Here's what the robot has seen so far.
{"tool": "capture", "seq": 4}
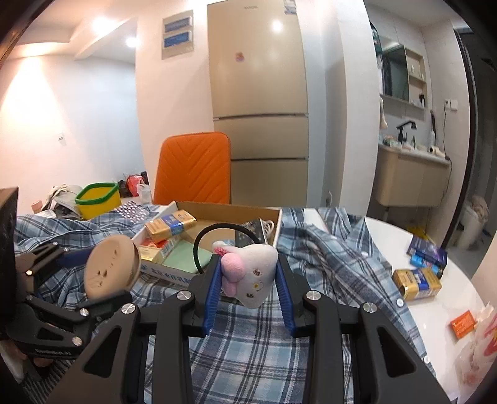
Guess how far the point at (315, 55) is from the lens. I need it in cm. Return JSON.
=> {"answer_cm": 108.2}
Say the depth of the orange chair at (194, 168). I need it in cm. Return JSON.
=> {"answer_cm": 67.3}
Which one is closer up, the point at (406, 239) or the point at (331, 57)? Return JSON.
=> {"answer": "point at (406, 239)"}
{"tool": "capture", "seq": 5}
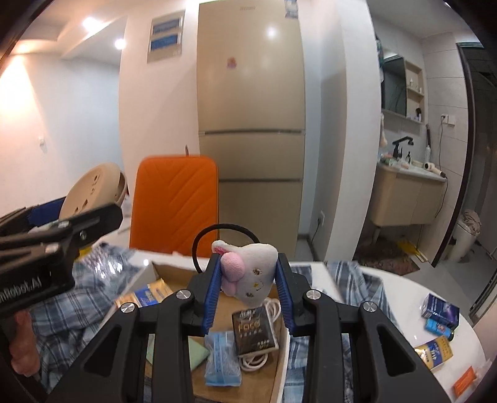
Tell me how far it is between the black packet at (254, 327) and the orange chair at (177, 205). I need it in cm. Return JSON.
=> {"answer_cm": 45.5}
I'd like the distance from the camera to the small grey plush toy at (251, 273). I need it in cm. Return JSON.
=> {"answer_cm": 10.9}
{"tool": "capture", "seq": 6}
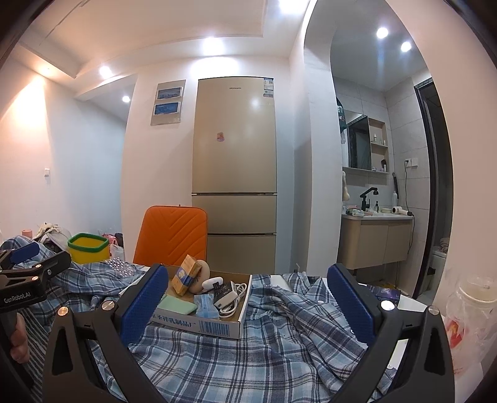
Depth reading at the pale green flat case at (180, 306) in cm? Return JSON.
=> {"answer_cm": 32.4}
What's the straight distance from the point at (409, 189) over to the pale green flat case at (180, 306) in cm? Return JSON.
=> {"answer_cm": 209.9}
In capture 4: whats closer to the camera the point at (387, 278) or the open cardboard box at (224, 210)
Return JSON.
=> {"answer": "point at (387, 278)"}
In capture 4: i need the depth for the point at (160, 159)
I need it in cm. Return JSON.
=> {"answer_cm": 73.0}
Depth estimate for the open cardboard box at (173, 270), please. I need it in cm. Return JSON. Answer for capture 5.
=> {"answer_cm": 29.3}
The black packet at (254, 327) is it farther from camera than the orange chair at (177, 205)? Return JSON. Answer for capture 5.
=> {"answer": false}
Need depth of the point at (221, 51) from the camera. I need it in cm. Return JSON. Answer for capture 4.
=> {"answer_cm": 76.4}
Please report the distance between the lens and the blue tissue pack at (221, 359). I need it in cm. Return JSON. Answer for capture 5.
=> {"answer_cm": 16.4}
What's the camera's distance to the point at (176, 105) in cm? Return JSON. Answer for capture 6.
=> {"answer_cm": 155.7}
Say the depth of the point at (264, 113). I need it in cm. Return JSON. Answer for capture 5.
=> {"answer_cm": 80.2}
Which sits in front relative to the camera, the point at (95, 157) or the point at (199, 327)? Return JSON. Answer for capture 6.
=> {"answer": "point at (199, 327)"}
